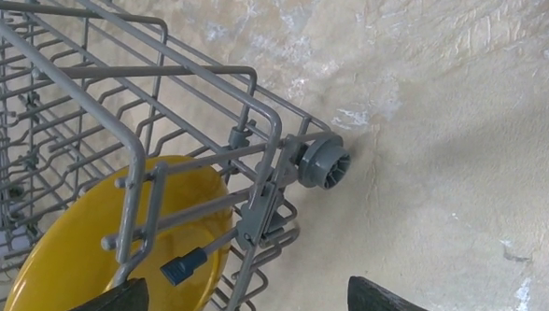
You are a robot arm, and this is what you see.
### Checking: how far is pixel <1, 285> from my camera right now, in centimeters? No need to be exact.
It's about 43 centimeters away.

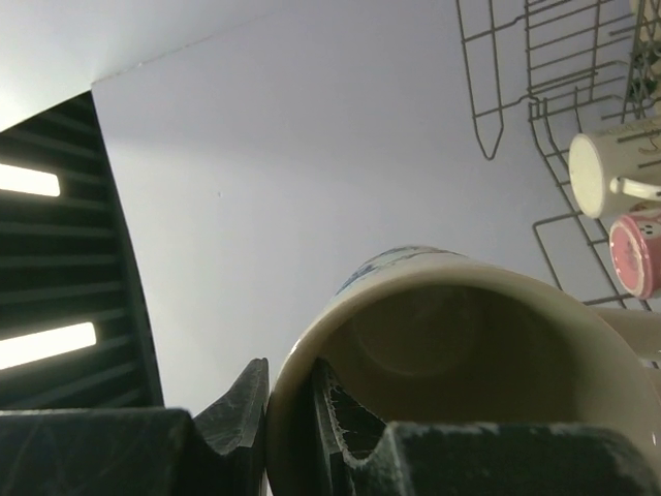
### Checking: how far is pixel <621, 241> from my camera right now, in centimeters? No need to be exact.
It's about 48 centimeters away.

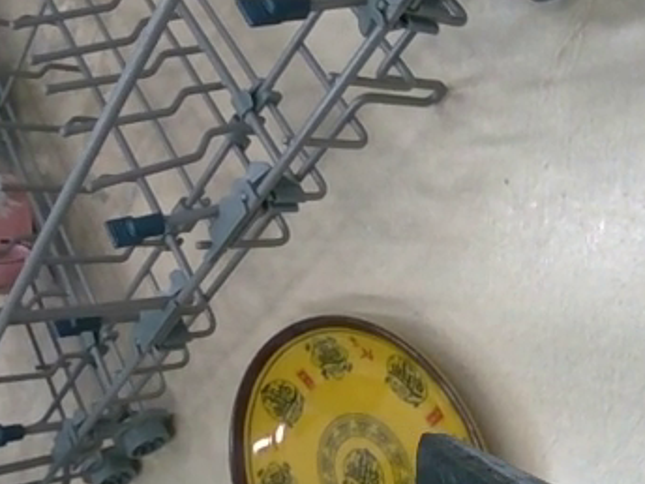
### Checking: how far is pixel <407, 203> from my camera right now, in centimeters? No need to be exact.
It's about 36 centimeters away.

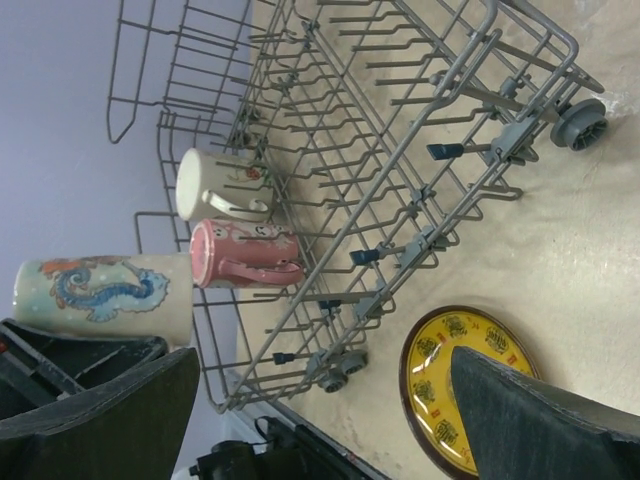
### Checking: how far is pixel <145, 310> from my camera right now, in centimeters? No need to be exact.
It's about 38 centimeters away.

